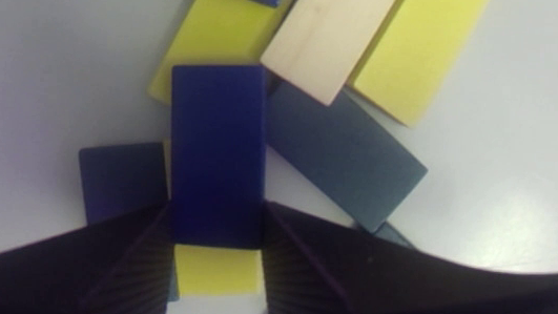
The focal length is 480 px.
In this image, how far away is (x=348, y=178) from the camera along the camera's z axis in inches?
4.51

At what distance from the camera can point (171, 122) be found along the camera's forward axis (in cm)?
11.7

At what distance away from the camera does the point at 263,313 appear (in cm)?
12.7

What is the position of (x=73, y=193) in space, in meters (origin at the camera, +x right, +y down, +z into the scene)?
(-0.055, 0.011, 0.122)

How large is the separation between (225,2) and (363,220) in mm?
62

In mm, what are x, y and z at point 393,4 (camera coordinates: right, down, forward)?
(27, -35, 106)

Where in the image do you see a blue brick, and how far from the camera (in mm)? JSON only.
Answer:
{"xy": [215, 148], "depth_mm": 117}

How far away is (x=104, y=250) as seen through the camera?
0.082 metres

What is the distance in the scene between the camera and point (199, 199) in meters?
0.119

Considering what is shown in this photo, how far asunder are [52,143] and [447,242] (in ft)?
0.359

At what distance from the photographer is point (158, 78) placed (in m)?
0.112

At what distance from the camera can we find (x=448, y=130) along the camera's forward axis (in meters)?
0.119

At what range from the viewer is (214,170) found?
0.118m

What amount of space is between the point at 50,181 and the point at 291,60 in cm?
7.2

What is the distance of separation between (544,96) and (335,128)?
0.201 feet
